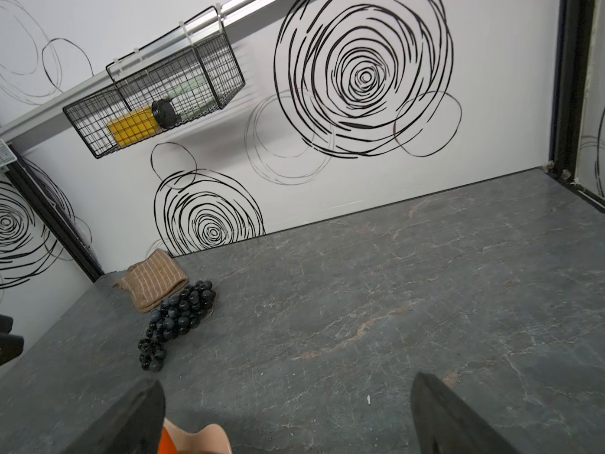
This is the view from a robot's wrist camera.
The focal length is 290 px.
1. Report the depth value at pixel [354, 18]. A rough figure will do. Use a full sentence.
The distance between the lens and pixel [354, 18] is 20 inches.
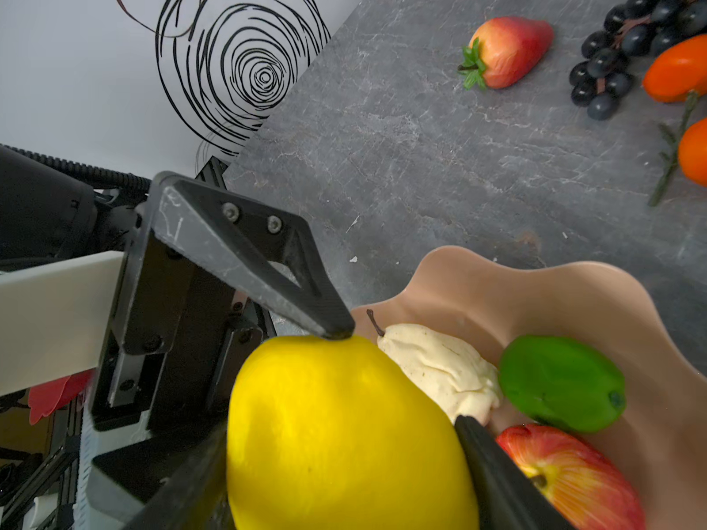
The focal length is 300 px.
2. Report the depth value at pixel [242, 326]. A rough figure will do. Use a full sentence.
The distance between the lens and pixel [242, 326] is 6 inches.
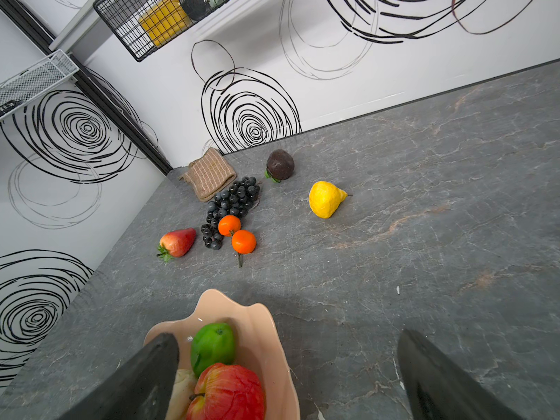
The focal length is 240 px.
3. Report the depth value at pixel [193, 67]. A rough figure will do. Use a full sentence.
The distance between the lens and pixel [193, 67] is 25 inches.
